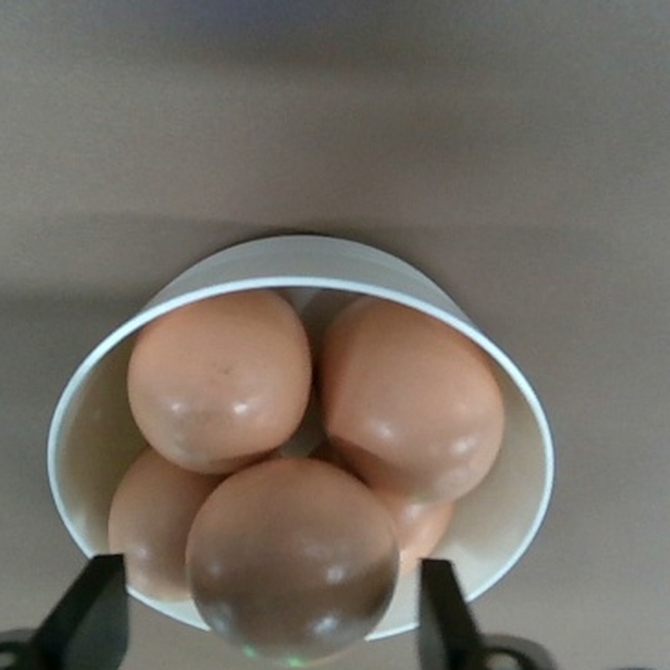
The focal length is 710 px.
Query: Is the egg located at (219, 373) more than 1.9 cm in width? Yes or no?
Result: yes
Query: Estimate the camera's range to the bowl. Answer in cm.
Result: Maybe 14.7 cm.
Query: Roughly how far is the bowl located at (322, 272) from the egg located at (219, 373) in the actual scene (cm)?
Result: They're about 3.0 cm apart.
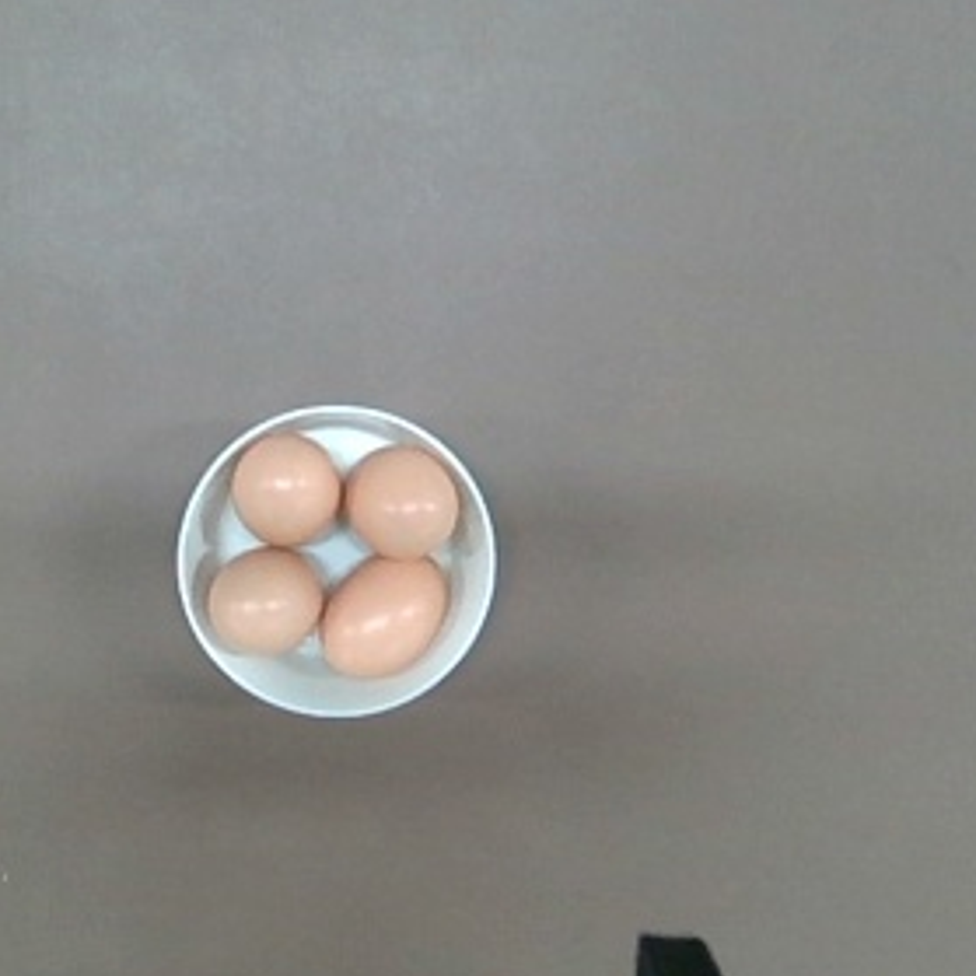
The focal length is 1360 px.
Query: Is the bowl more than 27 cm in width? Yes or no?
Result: no
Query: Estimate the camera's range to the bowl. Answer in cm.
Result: Maybe 52.5 cm.
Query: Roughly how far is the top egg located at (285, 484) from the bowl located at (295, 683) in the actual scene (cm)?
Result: They're about 8.1 cm apart.
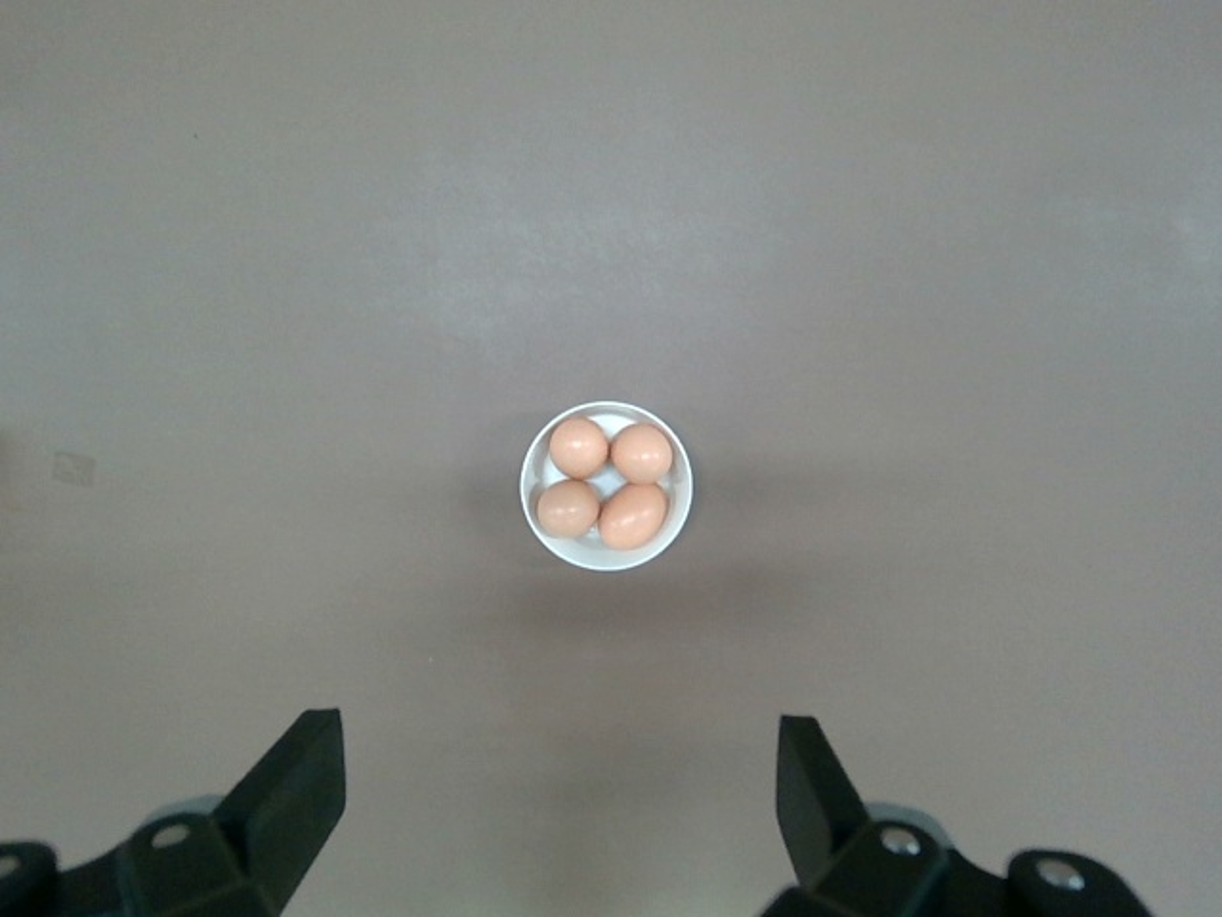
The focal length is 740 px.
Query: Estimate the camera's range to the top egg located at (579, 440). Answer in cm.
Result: Maybe 50.7 cm.
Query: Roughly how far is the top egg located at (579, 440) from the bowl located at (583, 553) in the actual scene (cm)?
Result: They're about 8.4 cm apart.
